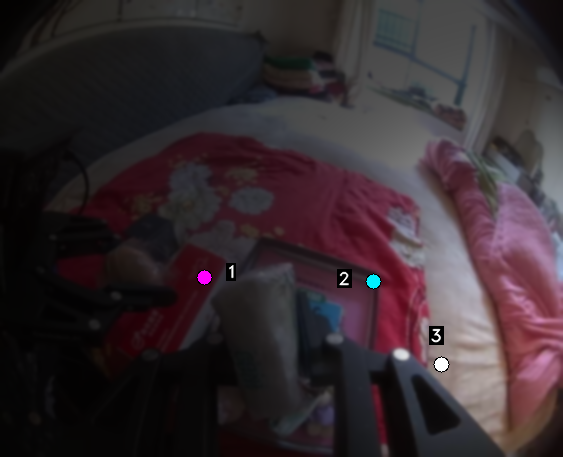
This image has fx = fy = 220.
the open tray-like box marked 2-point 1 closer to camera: point 1
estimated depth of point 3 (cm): 26
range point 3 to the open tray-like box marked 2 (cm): 22
